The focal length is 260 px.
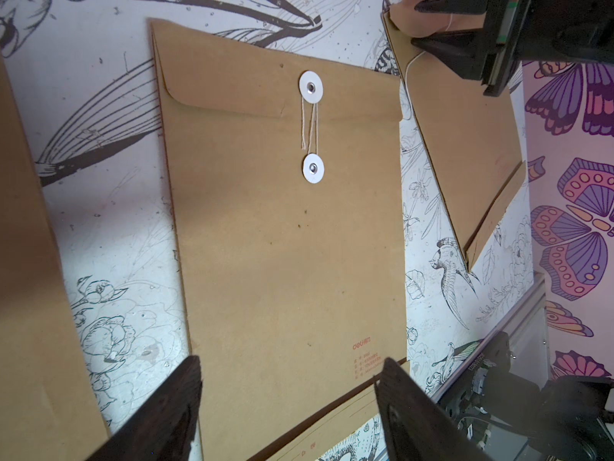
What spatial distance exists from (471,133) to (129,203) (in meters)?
0.432

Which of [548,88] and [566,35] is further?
[548,88]

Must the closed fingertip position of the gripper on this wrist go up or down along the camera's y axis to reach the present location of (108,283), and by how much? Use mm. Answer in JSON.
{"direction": "up", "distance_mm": 19}

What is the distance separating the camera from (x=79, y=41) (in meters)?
0.135

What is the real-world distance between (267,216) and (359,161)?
114 mm

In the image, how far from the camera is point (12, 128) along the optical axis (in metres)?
0.109

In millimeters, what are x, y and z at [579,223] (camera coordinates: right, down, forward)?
(504, -13, 511)

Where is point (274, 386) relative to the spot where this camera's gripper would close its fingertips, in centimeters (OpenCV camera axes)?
(-2.3, 7.4, 12.3)

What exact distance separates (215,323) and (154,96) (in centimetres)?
15.0

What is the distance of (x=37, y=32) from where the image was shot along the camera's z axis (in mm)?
126

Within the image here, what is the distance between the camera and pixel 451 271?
376mm

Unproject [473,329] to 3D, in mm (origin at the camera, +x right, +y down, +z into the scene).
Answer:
(257, 144, 421)

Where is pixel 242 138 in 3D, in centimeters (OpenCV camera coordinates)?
(-5.0, -6.5, 19.2)

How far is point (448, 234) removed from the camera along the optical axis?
1.205 ft

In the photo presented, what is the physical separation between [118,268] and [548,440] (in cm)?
47.8

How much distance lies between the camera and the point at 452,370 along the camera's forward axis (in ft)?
1.281

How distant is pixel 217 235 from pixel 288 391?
0.471 ft

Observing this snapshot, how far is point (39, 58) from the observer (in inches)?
4.99

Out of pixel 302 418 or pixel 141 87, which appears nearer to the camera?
pixel 141 87

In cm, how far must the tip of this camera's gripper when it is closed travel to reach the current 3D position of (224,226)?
11.9

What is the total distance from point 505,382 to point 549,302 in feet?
1.032

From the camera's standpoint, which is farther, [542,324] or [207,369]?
[542,324]

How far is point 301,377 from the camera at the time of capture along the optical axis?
23.5cm

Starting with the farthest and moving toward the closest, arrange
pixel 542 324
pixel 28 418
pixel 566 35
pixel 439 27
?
pixel 542 324
pixel 439 27
pixel 566 35
pixel 28 418

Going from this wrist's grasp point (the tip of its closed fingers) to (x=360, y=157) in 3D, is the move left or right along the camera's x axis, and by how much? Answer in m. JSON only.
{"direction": "right", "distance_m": 0.059}

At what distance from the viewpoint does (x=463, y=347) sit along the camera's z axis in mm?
406

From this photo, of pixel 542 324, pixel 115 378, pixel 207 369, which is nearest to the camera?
pixel 115 378
